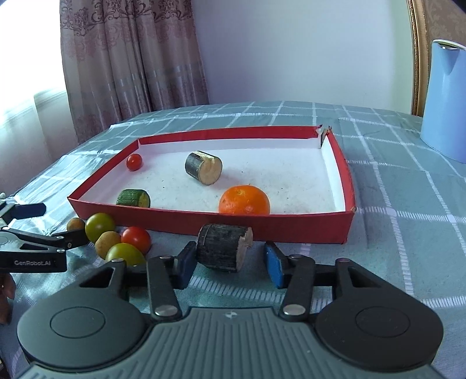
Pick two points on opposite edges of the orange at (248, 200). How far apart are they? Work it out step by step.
Real size ≈ 4.3 cm
Edges: (220, 199), (269, 201)
Size in pixels = √((269 − 220)² + (201 − 199)²) = 49 px
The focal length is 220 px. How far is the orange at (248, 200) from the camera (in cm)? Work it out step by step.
Depth = focal length × real size ÷ size in pixels = 220 × 4.3 ÷ 49 = 19.3 cm
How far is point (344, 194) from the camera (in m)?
0.185
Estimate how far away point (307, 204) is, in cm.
21.6
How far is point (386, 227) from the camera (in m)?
0.170
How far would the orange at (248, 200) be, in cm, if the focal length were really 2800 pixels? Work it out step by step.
Depth = focal length × real size ÷ size in pixels = 2800 × 4.3 ÷ 49 = 245.7 cm
